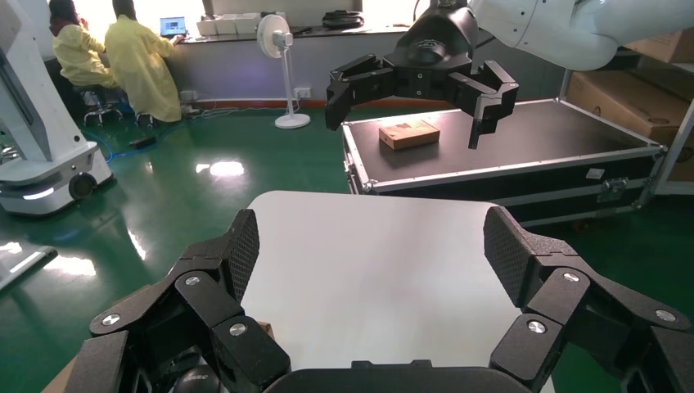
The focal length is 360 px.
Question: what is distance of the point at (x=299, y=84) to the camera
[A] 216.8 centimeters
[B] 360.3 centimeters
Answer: [B]

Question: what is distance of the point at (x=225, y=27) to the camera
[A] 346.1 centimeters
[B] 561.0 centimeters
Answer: [A]

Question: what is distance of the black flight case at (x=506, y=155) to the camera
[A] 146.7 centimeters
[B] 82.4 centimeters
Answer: [A]

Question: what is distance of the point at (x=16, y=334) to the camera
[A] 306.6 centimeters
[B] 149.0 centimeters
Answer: [B]

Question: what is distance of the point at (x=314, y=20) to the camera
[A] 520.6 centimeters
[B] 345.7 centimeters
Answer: [B]

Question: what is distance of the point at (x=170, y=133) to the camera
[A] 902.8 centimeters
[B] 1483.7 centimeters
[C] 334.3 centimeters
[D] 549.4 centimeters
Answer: [C]

